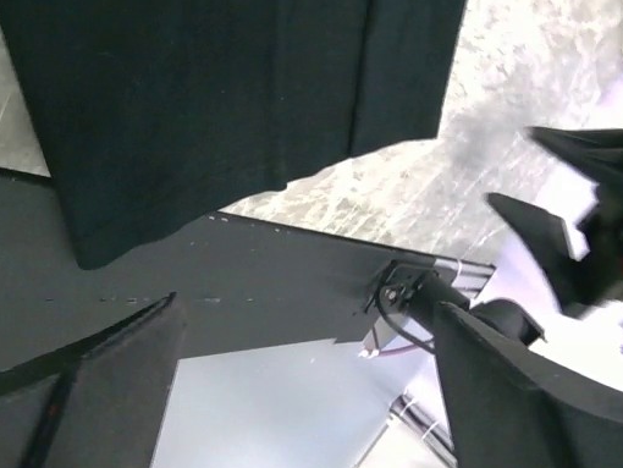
nearest to cam (the spot at (x=602, y=235)|the spot at (x=519, y=325)) = spot at (x=602, y=235)
nearest to cam (the spot at (x=16, y=262)|the spot at (x=490, y=170)) = spot at (x=16, y=262)
nearest to cam (the spot at (x=76, y=313)|the spot at (x=513, y=271)) = spot at (x=76, y=313)
the spot at (x=402, y=314) distance from viewpoint (centimeters) = 59.0
